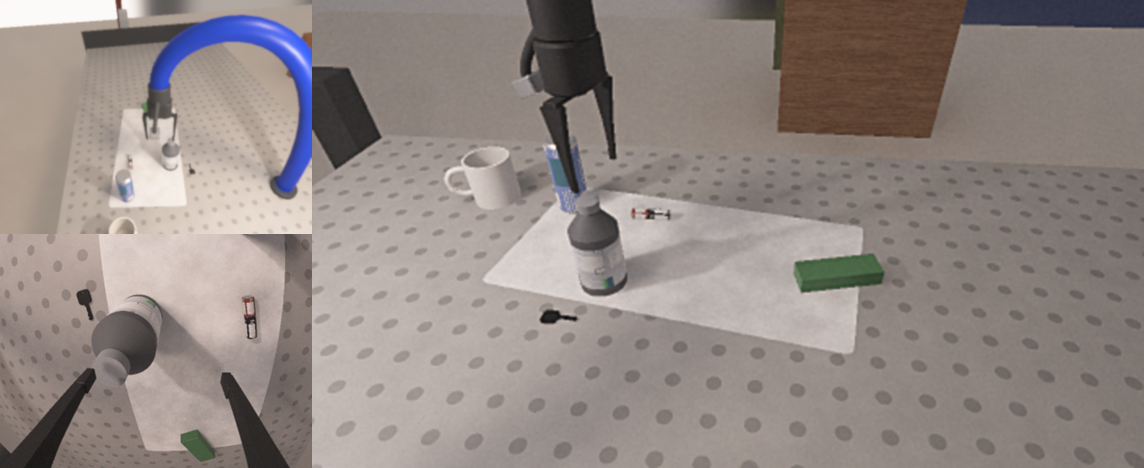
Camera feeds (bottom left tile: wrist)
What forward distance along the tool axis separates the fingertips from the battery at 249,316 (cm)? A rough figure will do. About 14 centimeters.
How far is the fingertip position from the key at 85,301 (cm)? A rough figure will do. About 20 centimeters.
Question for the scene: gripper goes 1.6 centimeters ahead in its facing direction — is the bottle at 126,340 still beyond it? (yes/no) Yes.
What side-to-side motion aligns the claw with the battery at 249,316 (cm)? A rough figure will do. Right 12 centimeters.
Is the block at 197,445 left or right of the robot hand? Right.
